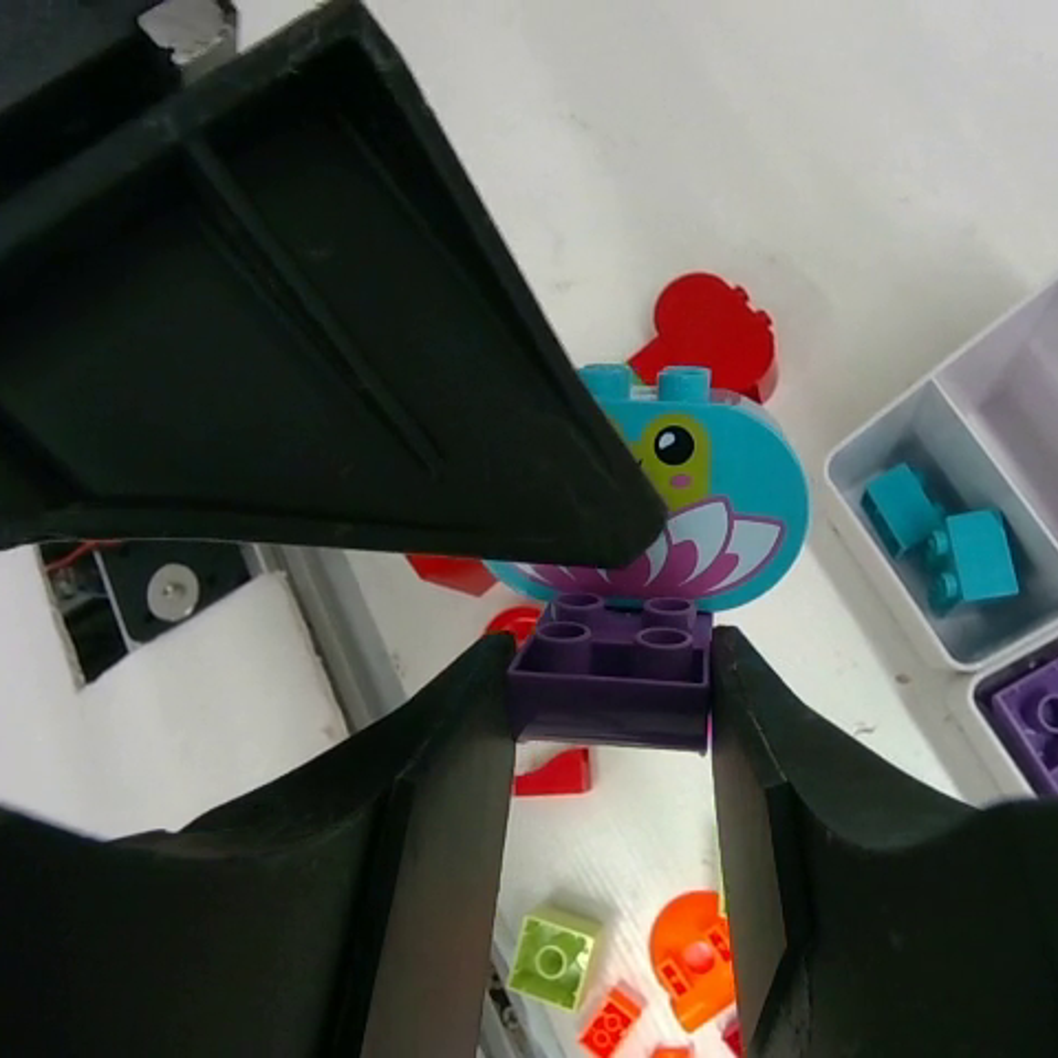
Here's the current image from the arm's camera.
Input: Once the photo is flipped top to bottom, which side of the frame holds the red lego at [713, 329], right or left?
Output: right
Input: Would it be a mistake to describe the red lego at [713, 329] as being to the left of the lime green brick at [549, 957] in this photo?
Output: yes
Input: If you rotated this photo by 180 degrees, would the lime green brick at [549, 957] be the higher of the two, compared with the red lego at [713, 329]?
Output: yes
